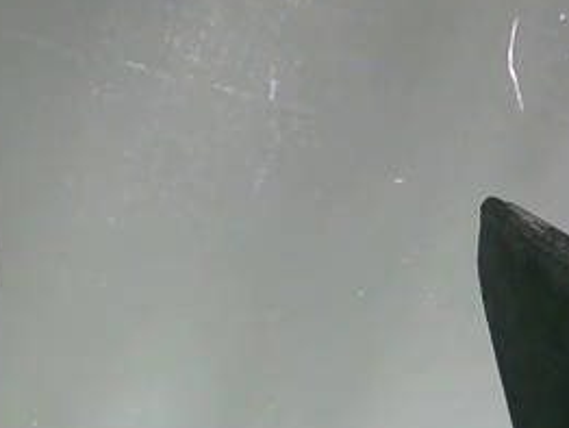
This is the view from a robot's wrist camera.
<question>Judge whether the spot at pixel 511,109 lies more than 0.66 m away from the camera. True or false?</question>
<answer>false</answer>
<question>Estimate how far from the lens the spot at pixel 554,335 is. In meters, please. Just the number.</question>
<answer>0.118</answer>
<question>Find the depth of the spot at pixel 313,148. In meters, please. Just the number.</question>
<answer>0.316</answer>
<question>What's the camera depth reading for the spot at pixel 250,257, in meters? Just the number.</question>
<answer>0.326</answer>
<question>What is the Euclidean distance between the spot at pixel 250,257 and the spot at pixel 511,109, in meters? Just the number.</question>
<answer>0.124</answer>
<question>Give the depth of the spot at pixel 337,183 relative to the camera. In meters, please. Just the number.</question>
<answer>0.329</answer>
<question>Can you tell how far the spot at pixel 274,372 is from the camera, in meters? Just the number.</question>
<answer>0.361</answer>
<question>Please tell me the depth of the spot at pixel 357,109 as seen from the camera. In meters, please. Just the number.</question>
<answer>0.316</answer>
